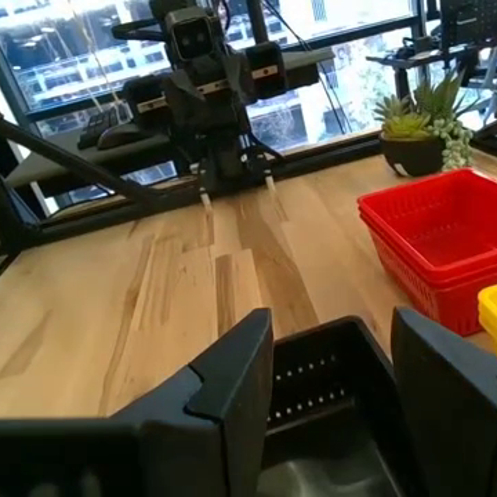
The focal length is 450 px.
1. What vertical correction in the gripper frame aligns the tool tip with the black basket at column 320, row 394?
127 mm down
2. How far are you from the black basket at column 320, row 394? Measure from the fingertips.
~186 mm
